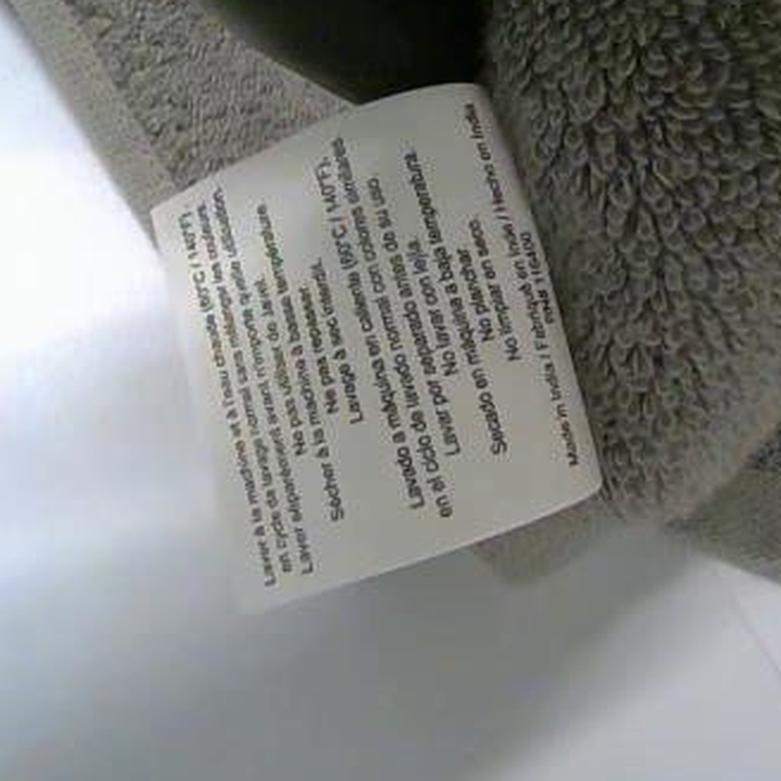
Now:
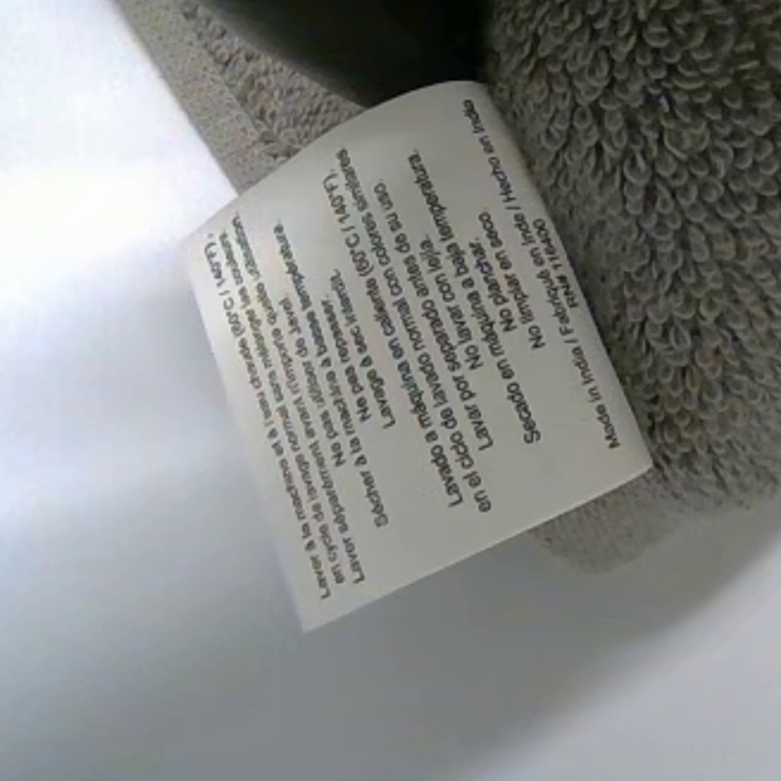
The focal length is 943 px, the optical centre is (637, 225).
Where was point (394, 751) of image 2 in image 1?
out of view
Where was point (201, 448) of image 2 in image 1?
[94, 505]
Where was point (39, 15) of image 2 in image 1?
out of view
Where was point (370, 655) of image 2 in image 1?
[255, 711]
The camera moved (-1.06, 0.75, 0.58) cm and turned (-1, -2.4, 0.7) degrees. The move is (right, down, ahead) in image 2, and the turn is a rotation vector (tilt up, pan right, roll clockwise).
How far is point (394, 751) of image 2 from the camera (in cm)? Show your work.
Same point in image 1: out of view, so can't triangulate
Depth by eye ~ 12.2 cm
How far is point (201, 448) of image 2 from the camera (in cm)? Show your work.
Same point in image 1: (94, 505)
Lens distortion: small
With the camera's turn undone = (94, 505) rotated by (1, 2.4, -0.7) degrees = (151, 487)
Disparity in x = 151 - 201 = -50 px
Pixels from centre = 151 - 637 = -486 px
Depth = (focal length * move right - pixels from centre * move ahead) / disparity = (943 * (-1.06) - (-486) * 0.58) / (-50) = (-999.58 - (-281.88)) / (-50) = -717.7 / (-50) = 14.4 cm
